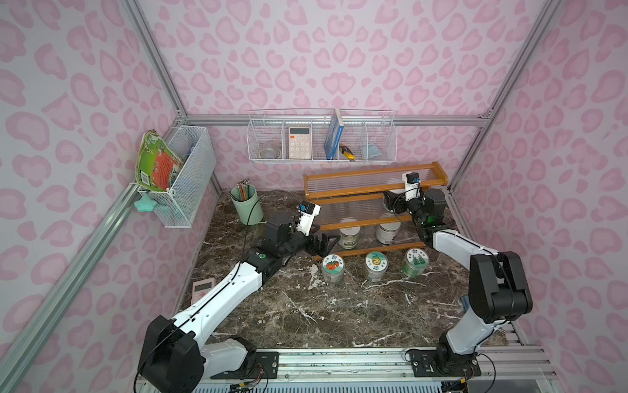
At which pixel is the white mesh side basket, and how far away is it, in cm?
(177, 206), 73.8 cm
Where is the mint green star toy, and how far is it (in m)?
(145, 203), 0.637 m
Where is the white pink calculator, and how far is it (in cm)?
(300, 146), 96.1 cm
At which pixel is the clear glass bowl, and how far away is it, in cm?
(269, 153), 97.2 cm
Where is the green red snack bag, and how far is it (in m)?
(157, 167), 0.751 m
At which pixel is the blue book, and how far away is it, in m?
(335, 131), 0.873 m
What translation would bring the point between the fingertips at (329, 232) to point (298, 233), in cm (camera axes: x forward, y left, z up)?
-8.2, 8.9, 0.4
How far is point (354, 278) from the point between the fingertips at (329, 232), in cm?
27.2
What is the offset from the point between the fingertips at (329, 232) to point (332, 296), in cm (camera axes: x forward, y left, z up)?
12.2, -1.3, -24.5
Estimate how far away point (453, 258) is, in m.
0.616
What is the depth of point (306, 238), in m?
0.680
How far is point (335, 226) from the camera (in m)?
0.884
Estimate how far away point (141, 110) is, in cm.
76.3
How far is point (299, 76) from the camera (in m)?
0.873
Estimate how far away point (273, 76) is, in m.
0.874
